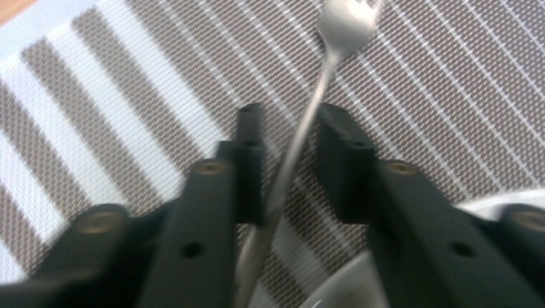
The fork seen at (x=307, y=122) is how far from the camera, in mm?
109 millimetres
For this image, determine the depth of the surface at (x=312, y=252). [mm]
108 millimetres
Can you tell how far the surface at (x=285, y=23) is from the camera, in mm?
115 millimetres
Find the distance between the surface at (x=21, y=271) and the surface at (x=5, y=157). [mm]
43 millimetres
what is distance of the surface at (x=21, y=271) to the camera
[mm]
103 millimetres
